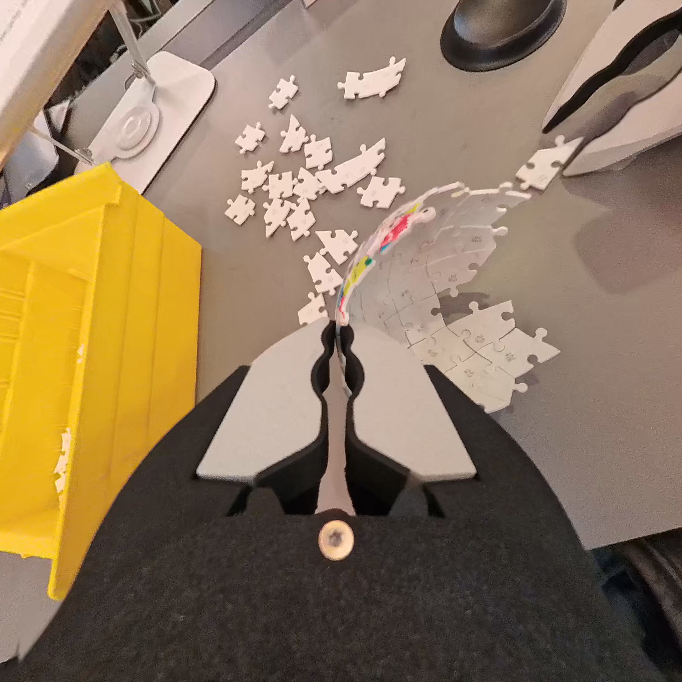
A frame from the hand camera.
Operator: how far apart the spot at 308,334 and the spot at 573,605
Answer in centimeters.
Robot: Around 9.3 cm
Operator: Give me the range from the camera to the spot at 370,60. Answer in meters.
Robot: Around 0.278 m
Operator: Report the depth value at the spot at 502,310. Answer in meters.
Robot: Around 0.177 m
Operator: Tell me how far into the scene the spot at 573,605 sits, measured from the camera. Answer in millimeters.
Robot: Around 45 mm
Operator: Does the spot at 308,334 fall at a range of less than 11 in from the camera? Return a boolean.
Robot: True
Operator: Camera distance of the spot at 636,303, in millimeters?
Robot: Around 172 mm
